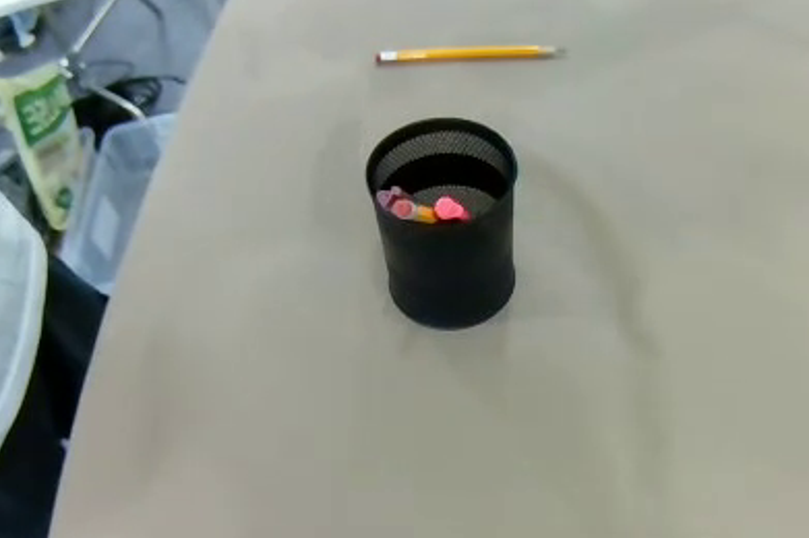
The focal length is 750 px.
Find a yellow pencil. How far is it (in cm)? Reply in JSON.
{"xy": [450, 50], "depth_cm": 58.7}
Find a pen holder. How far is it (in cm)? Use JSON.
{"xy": [450, 267], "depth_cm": 40.9}
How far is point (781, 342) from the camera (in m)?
0.451
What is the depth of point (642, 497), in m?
0.407
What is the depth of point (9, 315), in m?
0.579
